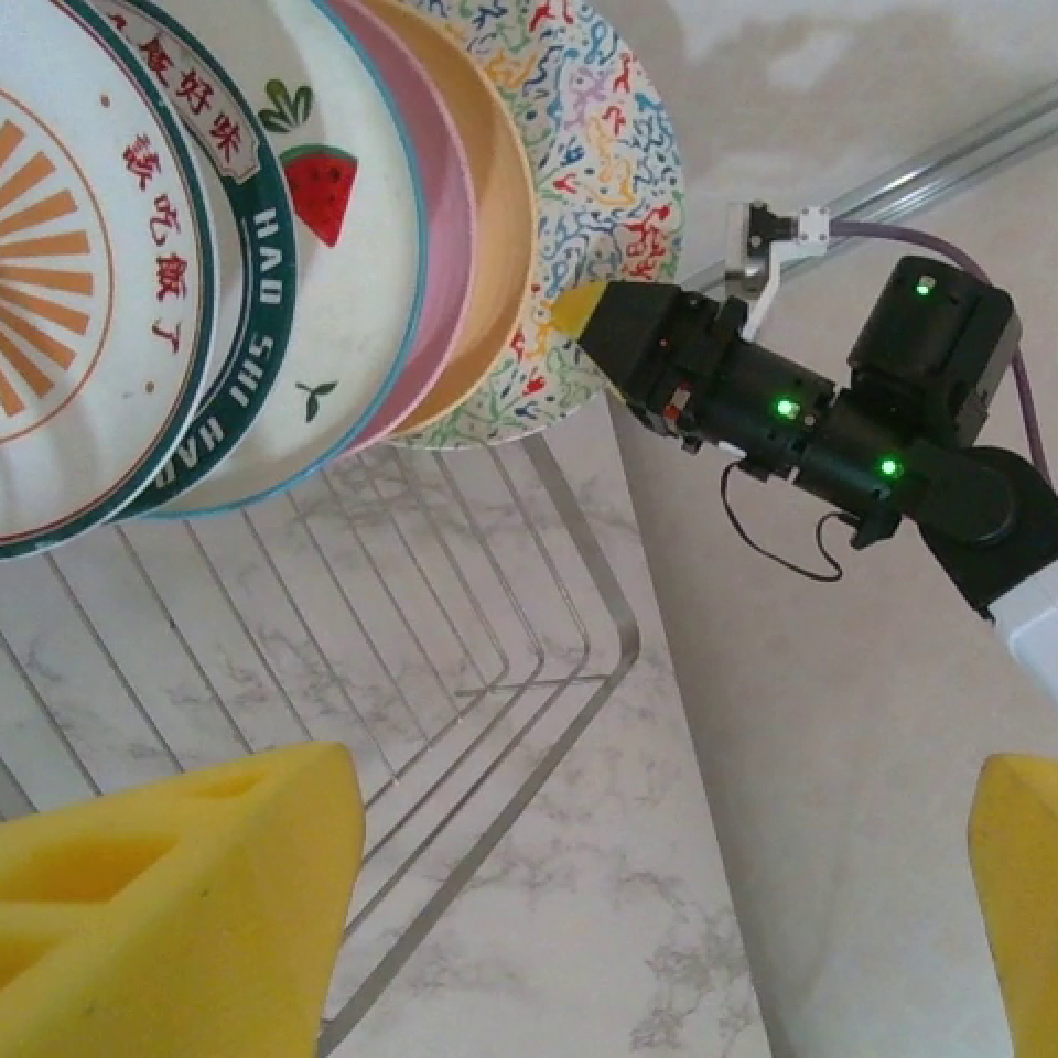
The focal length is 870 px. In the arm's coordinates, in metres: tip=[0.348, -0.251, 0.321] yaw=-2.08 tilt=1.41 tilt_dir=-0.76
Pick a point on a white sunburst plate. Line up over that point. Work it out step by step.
White sunburst plate: pixel (87, 252)
Where the gripper would land: left of the image
Offset right in the image ≈ -0.064 m (measured parallel to the ground, though from here the point appears right of the landing spot)
Offset up in the image ≈ 0.188 m
Image right, in the arm's axes = (cos(yaw), sin(yaw)) = (cos(-2.08), sin(-2.08)) = (-0.487, -0.873)
Image up, in the arm's axes = (-sin(yaw), cos(yaw)) = (0.873, -0.487)
Move = offset right × image right + offset up × image up = -0.064 × (-0.487, -0.873) + 0.188 × (0.873, -0.487) = (0.195, -0.036) m
Goal = tip + move = (0.348, -0.251) + (0.195, -0.036) = (0.543, -0.287) m
Distance to move = √(0.195² + (-0.036)²) = 0.198 m
Lined up to begin with (within 0.02 m)? 0.198 ≥ 0.02, so no
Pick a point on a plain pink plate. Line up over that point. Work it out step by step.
Plain pink plate: pixel (435, 142)
Where the gripper would land: left of the image
Offset right in the image ≈ -0.013 m (measured parallel to the ground, though from here the point appears right of the landing spot)
Offset up in the image ≈ 0.274 m
Image right, in the arm's axes = (cos(yaw), sin(yaw)) = (cos(-2.08), sin(-2.08)) = (-0.487, -0.873)
Image up, in the arm's axes = (-sin(yaw), cos(yaw)) = (0.873, -0.487)
Move = offset right × image right + offset up × image up = -0.013 × (-0.487, -0.873) + 0.274 × (0.873, -0.487) = (0.246, -0.122) m
Goal = tip + move = (0.348, -0.251) + (0.246, -0.122) = (0.594, -0.373) m
Distance to move = √(0.246² + (-0.122)²) = 0.275 m
Lined up to begin with (within 0.02 m)? 0.275 ≥ 0.02, so no
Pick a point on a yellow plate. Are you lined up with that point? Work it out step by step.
Yellow plate: pixel (503, 186)
Where the gripper would land: left of the image
Offset right in the image ≈ 0.024 m
Offset up in the image ≈ 0.309 m
Image right, in the arm's axes = (cos(yaw), sin(yaw)) = (cos(-2.08), sin(-2.08)) = (-0.487, -0.873)
Image up, in the arm's axes = (-sin(yaw), cos(yaw)) = (0.873, -0.487)
Move = offset right × image right + offset up × image up = 0.024 × (-0.487, -0.873) + 0.309 × (0.873, -0.487) = (0.258, -0.171) m
Goal = tip + move = (0.348, -0.251) + (0.258, -0.171) = (0.606, -0.422) m
Distance to move = √(0.258² + (-0.171)²) = 0.310 m
Lined up (within 0.02 m)? 0.310 ≥ 0.02, so no
